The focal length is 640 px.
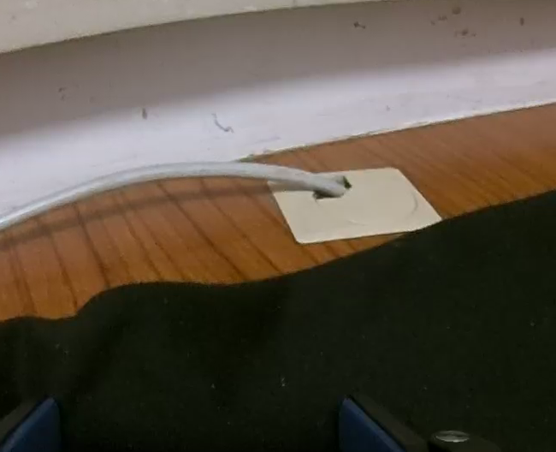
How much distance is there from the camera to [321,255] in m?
0.259

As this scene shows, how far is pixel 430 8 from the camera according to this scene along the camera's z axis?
343 millimetres

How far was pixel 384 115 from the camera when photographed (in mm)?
360

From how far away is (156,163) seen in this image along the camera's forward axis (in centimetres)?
30.5

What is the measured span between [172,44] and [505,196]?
0.174 meters

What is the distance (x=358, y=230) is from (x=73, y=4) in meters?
0.146

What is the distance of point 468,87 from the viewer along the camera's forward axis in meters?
0.383

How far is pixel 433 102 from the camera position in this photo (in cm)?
37.4

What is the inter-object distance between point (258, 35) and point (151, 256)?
12.1cm

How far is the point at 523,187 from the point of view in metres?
0.318

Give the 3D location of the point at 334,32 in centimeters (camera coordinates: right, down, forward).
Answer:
(3.0, -9.8, 32.2)

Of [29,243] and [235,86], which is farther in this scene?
[235,86]

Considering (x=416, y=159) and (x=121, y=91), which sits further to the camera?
(x=416, y=159)

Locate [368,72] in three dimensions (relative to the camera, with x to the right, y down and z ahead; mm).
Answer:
(49, -82, 342)

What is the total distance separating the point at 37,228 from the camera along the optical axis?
266 mm

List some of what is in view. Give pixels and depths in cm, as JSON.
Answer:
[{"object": "wooden desk", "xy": [102, 251], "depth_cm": 25.6}]

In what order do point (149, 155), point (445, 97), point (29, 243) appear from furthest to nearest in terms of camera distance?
point (445, 97) > point (149, 155) > point (29, 243)

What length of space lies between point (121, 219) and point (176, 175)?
0.034 meters
